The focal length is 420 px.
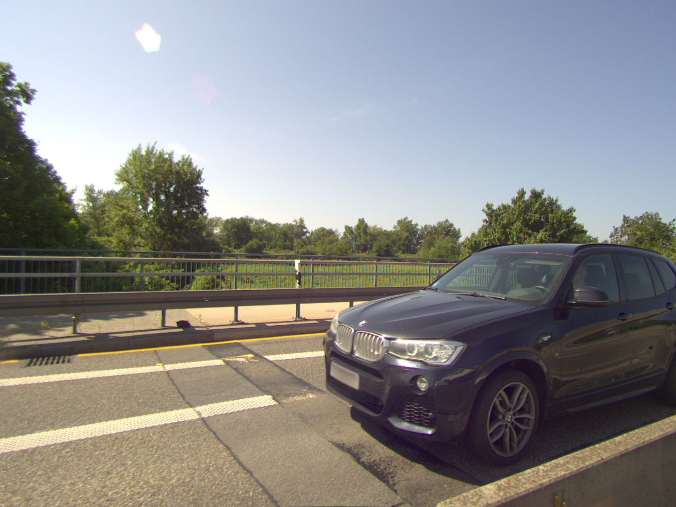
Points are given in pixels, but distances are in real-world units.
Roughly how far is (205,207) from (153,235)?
8063mm

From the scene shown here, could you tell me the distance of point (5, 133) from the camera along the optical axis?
1113 cm

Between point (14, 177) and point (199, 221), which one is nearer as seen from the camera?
point (14, 177)

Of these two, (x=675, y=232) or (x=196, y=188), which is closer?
(x=675, y=232)

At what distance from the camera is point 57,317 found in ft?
25.8

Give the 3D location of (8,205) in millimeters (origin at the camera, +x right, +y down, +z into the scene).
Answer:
(-8140, -1125, 10317)

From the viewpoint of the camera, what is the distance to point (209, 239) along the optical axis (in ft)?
180

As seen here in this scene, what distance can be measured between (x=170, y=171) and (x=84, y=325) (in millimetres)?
47535

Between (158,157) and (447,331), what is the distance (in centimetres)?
5089

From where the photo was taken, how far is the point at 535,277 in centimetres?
563

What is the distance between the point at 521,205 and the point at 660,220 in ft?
80.9

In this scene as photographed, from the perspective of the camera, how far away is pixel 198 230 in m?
54.3

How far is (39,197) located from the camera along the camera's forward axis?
35.7 feet

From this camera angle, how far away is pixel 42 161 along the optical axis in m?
11.7

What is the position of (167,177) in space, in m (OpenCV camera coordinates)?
(-20.28, -8.68, 49.58)

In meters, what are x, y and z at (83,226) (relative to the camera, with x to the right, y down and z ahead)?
(-9.51, -0.96, 15.59)

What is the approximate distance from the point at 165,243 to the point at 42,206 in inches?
1758

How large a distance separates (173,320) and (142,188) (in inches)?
1868

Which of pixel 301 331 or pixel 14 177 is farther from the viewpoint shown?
pixel 14 177

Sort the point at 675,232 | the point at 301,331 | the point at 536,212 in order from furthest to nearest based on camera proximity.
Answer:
the point at 675,232
the point at 536,212
the point at 301,331

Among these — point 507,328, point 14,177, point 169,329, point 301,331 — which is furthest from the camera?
point 14,177

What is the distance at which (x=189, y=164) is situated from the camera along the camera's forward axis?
53.7 metres

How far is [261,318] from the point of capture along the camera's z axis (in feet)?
27.3
